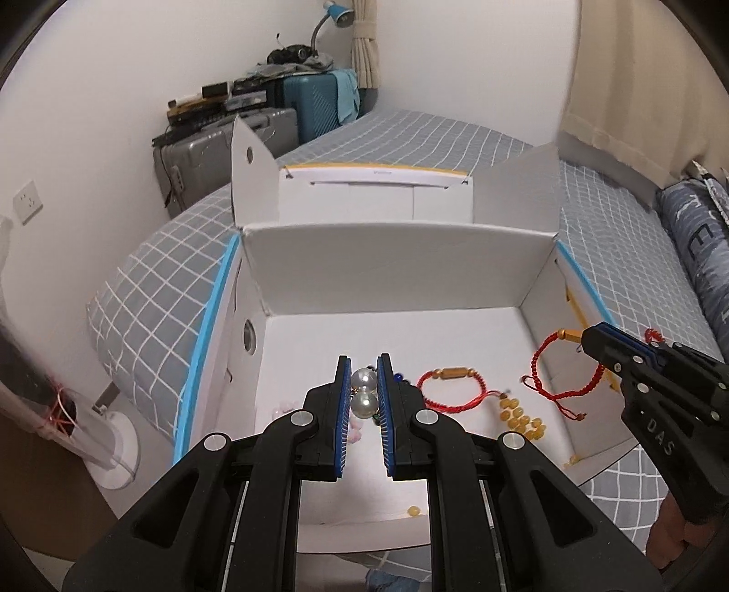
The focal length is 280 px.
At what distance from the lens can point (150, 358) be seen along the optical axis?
0.26 metres

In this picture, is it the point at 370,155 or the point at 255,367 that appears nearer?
the point at 255,367

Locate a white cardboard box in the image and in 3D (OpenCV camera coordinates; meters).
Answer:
(392, 269), at (0.029, -0.029, 0.274)

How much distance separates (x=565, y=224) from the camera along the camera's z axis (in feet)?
1.84

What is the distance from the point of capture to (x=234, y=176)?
0.712 ft

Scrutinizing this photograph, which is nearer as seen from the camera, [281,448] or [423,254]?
[281,448]

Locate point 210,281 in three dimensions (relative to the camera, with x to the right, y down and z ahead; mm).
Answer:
(-207, -23, 342)

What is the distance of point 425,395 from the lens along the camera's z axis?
253 mm

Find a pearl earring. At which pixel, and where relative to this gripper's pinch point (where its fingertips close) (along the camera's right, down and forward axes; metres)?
[363,390], offset (0.001, 0.004, -0.018)

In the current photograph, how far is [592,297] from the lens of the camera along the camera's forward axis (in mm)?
201

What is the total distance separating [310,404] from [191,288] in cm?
32.7

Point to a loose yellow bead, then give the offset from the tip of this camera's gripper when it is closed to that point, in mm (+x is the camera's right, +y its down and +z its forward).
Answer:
(413, 511), offset (43, 143, 51)

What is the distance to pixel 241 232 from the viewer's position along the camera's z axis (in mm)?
222

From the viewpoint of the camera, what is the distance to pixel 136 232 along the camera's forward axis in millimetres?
648

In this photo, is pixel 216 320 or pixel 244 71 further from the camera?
pixel 244 71

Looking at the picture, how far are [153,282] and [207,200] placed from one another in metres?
0.25

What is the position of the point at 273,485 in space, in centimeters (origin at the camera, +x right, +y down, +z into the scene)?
(-2.1, 4.3, 5.2)

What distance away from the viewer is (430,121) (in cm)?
96.3

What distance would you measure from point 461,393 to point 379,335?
0.11 metres

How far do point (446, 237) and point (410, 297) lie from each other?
82mm
